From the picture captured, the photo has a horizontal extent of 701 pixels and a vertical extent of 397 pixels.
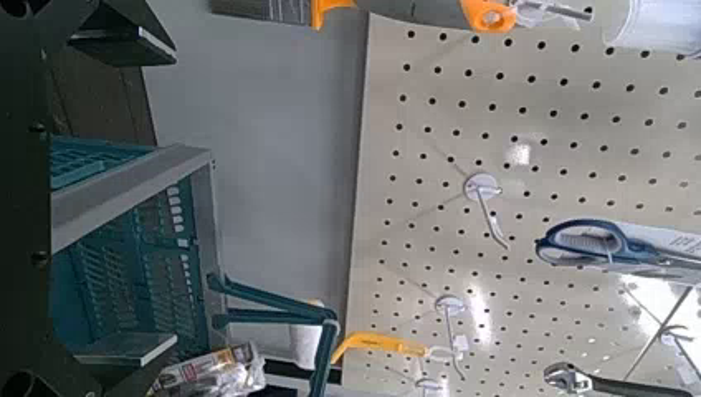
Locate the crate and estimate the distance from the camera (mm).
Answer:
[116,248], 328 mm

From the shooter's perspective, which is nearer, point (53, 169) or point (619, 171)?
point (53, 169)

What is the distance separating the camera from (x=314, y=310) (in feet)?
1.093

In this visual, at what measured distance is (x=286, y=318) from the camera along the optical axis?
33.8 centimetres

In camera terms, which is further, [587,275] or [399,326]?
[399,326]

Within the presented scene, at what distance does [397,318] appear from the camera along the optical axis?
498mm

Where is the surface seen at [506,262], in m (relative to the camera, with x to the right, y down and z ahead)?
(0.185, 0.072, 0.430)

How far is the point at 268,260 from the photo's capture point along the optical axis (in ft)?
1.695

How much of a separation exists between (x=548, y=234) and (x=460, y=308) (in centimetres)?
20.2

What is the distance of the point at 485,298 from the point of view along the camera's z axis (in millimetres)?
461

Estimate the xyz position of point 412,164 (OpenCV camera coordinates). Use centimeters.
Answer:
(6.4, -4.1, 38.6)

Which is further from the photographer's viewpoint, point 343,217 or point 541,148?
point 343,217

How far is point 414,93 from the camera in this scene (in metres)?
0.351

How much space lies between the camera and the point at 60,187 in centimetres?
21.9

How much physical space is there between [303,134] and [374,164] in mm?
92

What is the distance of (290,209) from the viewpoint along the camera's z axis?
470 mm

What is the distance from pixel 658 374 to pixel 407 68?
1.757ft

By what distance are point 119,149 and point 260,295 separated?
0.550ft
